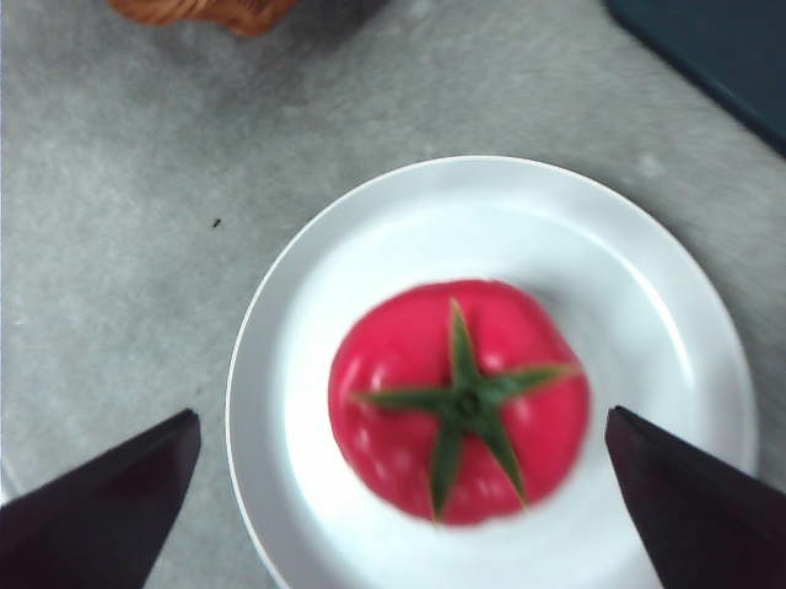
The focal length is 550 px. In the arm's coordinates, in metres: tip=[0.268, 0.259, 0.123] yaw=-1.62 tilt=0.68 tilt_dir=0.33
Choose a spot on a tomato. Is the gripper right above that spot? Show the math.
Tomato: at (459, 398)
Spot straight below the gripper: (433, 427)
Gap right in the image ≈ 0.008 m
Gap up in the image ≈ 0.008 m
Image right, in the arm's axes = (cos(yaw), sin(yaw)) = (cos(-1.62), sin(-1.62)) = (-0.049, -0.999)
Image up, in the arm's axes = (-sin(yaw), cos(yaw)) = (0.999, -0.049)
Move = gap right × image right + gap up × image up = 0.008 × (-0.049, -0.999) + 0.008 × (0.999, -0.049) = (0.008, -0.008) m
New position = tip + move = (0.268, 0.259) + (0.008, -0.008) = (0.276, 0.251) m
Length of the move = √(0.008² + (-0.008)²) = 0.011 m
Lined up (within 0.02 m)? 0.011 < 0.02, so yes
